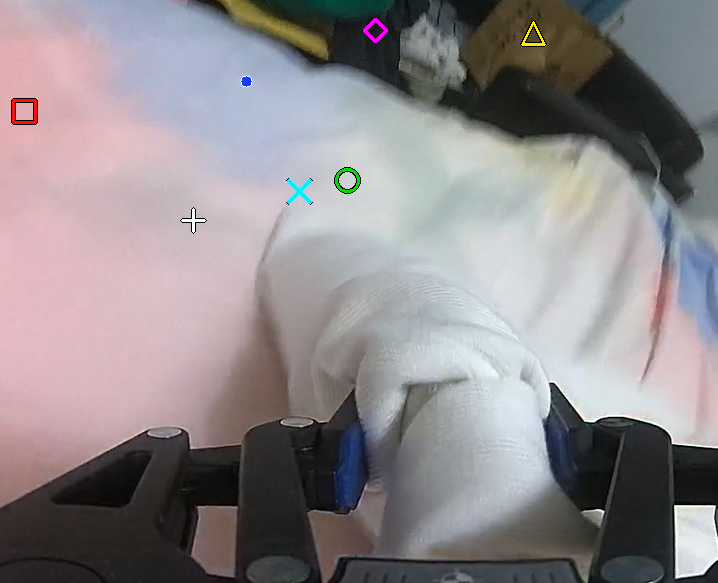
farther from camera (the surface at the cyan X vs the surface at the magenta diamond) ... surface at the magenta diamond
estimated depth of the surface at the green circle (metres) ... 0.41
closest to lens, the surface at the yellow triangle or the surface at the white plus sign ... surface at the white plus sign
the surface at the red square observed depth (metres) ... 0.28
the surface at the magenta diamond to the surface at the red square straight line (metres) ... 0.91
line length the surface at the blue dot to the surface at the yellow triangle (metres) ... 1.11
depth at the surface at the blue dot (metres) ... 0.41
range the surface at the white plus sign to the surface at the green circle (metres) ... 0.13
